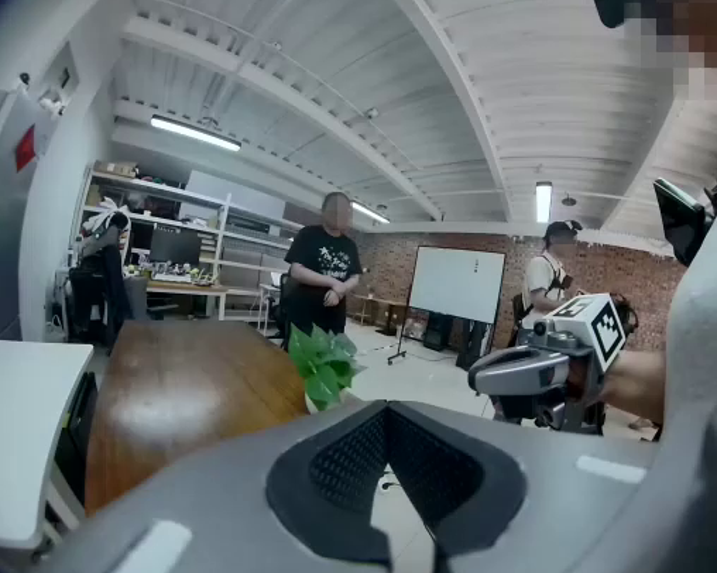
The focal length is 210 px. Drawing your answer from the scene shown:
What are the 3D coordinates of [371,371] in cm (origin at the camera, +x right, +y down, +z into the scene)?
(14.5, 99.8, 238.0)

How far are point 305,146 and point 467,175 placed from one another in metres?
2.351

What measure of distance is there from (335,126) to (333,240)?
1.787 metres

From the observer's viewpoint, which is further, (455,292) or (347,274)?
(455,292)

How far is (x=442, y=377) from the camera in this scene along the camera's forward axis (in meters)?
2.423

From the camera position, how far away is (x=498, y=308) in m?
2.205

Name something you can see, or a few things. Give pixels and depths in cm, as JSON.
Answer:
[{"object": "plant", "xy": [321, 359], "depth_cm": 39.1}]

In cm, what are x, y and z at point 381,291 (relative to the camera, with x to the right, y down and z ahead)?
(52.2, 11.0, 477.5)

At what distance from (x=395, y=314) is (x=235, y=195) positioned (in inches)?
155.87

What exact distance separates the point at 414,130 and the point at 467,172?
3.336 feet

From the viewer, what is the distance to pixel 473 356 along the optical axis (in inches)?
109.86

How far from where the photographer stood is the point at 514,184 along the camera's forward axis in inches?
93.23

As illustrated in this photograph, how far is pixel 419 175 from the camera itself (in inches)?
117.55

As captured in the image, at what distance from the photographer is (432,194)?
337.2 cm

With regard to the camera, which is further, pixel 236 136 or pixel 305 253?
pixel 236 136

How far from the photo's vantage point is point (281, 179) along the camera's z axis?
11.925 ft

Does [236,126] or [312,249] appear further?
[236,126]

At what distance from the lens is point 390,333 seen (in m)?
4.151
